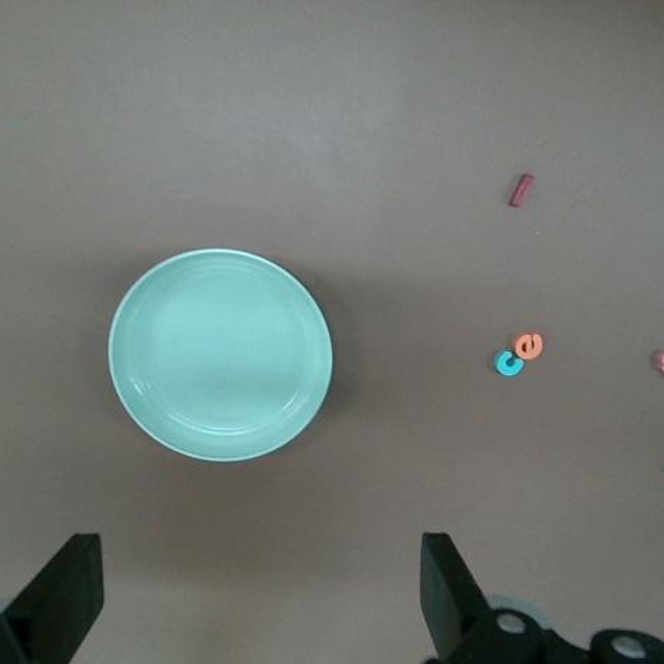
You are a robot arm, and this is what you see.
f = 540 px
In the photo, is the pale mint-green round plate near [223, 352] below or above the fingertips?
The pale mint-green round plate near [223, 352] appears above the fingertips in the photo.
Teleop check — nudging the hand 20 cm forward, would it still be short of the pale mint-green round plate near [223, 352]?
yes
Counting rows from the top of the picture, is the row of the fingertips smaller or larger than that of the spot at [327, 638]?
The row number is smaller for the fingertips.
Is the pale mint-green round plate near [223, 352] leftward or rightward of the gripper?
Easy: left.
